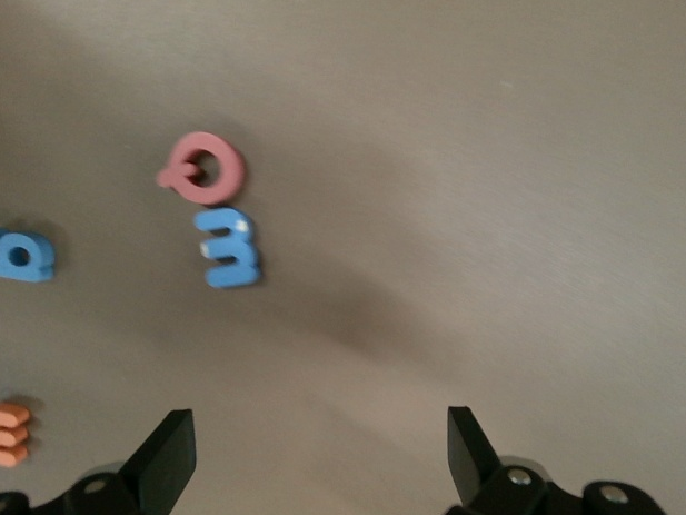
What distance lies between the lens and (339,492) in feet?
0.741

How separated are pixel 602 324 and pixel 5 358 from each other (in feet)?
1.011

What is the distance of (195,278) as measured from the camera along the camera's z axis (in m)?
0.216

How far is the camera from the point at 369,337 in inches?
8.35

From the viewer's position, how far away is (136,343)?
224 millimetres

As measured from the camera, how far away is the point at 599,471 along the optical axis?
0.212m

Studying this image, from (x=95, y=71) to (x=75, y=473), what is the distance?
21.4 cm

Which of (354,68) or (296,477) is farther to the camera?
(296,477)

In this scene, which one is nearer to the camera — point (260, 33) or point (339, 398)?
point (260, 33)

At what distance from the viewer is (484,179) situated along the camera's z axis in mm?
196

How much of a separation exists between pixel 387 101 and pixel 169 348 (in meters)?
0.163

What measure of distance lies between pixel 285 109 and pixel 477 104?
0.087 meters

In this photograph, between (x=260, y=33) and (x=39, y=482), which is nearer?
(x=260, y=33)

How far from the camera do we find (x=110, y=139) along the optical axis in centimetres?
20.9

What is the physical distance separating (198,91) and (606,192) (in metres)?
0.194

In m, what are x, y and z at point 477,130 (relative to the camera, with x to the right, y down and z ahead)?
(0.061, -0.057, 0.193)

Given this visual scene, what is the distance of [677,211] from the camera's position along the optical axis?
191 mm

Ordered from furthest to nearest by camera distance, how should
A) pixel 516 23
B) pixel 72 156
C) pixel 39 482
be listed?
pixel 39 482
pixel 72 156
pixel 516 23

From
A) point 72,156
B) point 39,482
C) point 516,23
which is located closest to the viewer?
point 516,23

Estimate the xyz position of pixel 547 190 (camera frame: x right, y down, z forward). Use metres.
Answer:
(0.093, -0.031, 0.195)

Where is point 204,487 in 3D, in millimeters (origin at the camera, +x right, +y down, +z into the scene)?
(-76, 125, 233)

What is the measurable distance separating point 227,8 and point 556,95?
153mm

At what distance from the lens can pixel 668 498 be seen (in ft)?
0.693
